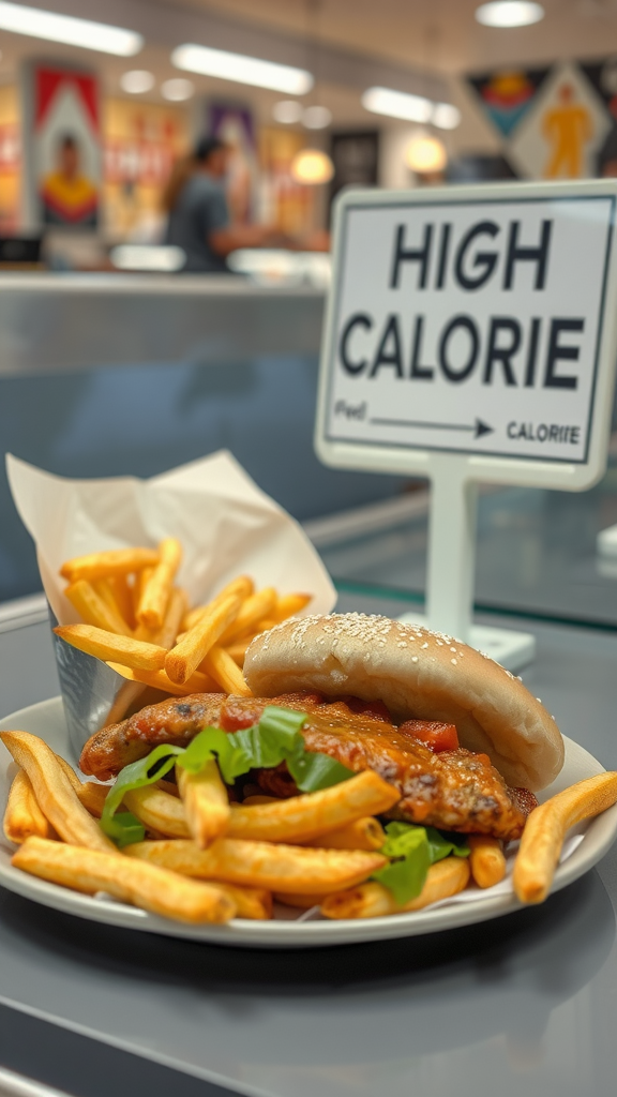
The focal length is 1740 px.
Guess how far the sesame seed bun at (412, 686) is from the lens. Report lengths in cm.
58.9 cm
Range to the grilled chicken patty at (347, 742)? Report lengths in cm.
53.7 cm
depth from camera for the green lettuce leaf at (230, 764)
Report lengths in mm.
525 mm
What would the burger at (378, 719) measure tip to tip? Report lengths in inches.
6.2 in
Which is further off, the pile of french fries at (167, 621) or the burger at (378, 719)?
The pile of french fries
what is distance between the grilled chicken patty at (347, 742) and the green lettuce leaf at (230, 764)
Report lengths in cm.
3.8 cm
